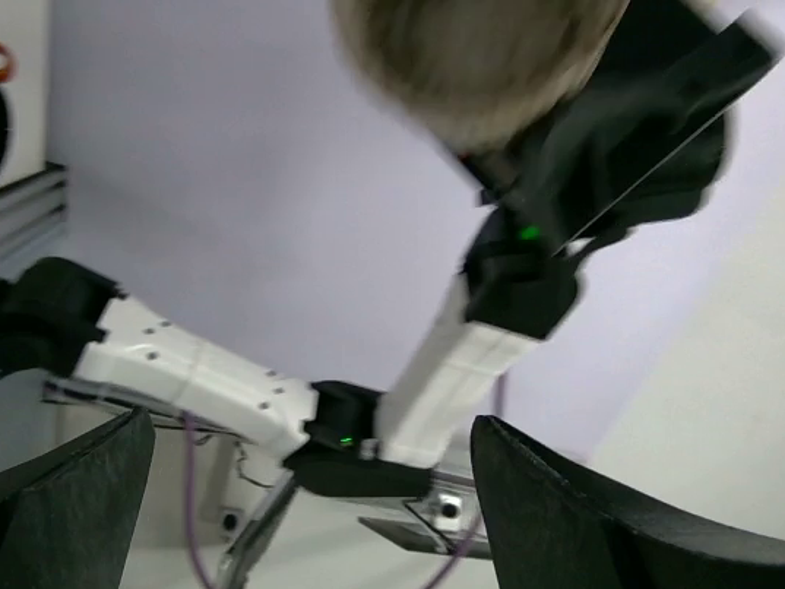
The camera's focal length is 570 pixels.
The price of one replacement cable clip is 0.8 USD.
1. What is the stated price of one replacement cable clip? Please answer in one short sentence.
The stated price of one replacement cable clip is 0.8 USD.
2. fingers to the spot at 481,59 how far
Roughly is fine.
11 centimetres
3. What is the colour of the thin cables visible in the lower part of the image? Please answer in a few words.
Purple
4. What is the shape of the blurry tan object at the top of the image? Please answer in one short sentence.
The tan object has a rounded shape.
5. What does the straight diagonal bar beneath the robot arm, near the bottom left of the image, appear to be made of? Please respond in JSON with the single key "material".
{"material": "metal"}
